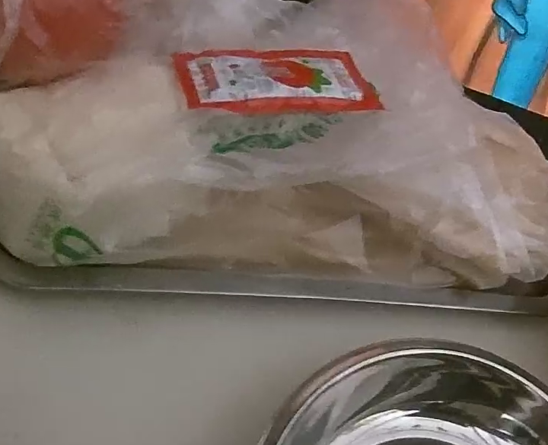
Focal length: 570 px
- How far back from the lens is the spot at (62, 246) in cm?
- 17.6 centimetres.
- Find the distance between the spot at (457, 7) and the camera. Report lengths in cm.
- 60.6 centimetres.
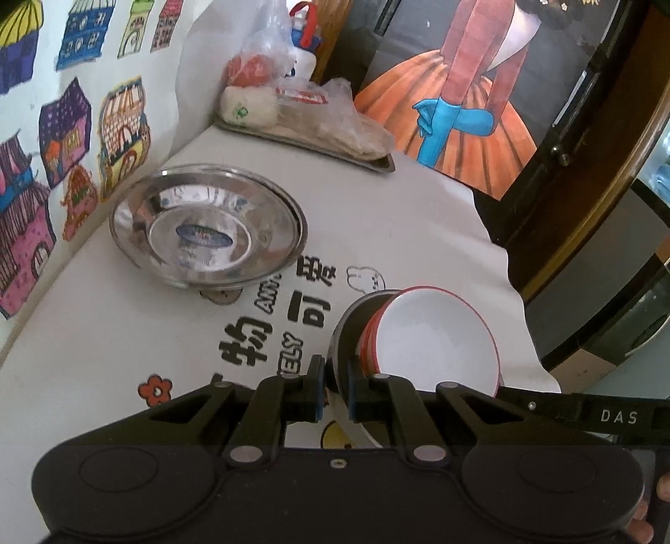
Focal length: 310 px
- How far back from the lens is the spot at (536, 211) in cm?
- 94.4 centimetres.
- Find the distance between the spot at (394, 406) and the camera. Report lengths in cm.
- 8.4 centimetres.
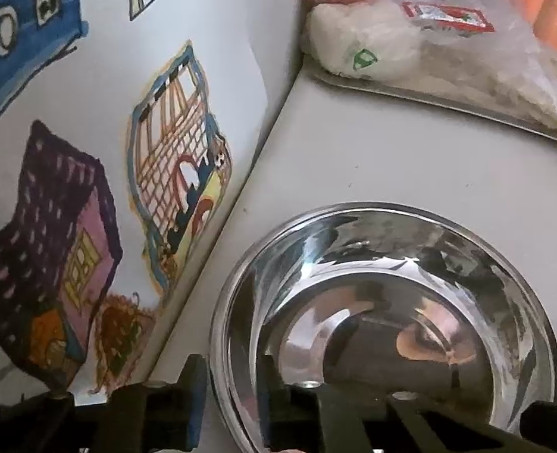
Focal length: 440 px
- How far back from the lens is the spot at (544, 271) in cm?
- 25.3 centimetres.
- Find the distance between the spot at (78, 187) and the camera. Report lengths in cm.
- 11.1 centimetres.
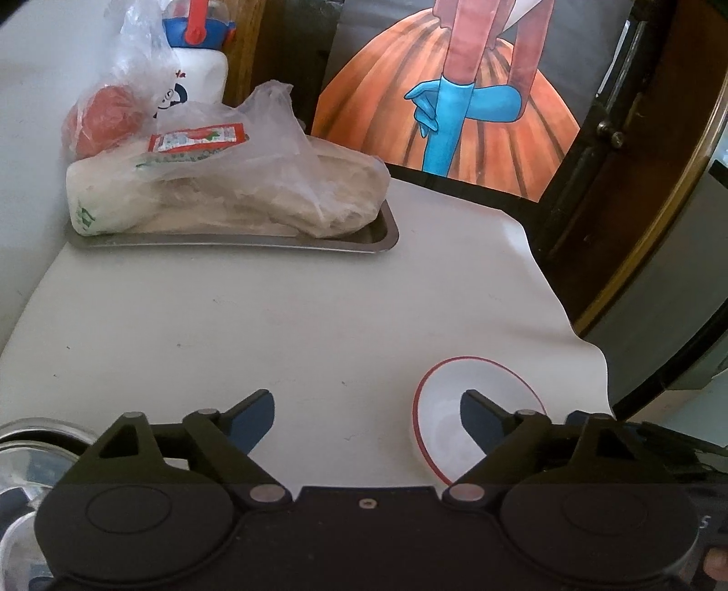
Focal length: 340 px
- How far back from the lens is the spot at (358, 257) in cm?
- 28.2 centimetres.
- Find the distance between the spot at (314, 341) and the camera. Report lengths in cm.
- 21.4 centimetres.
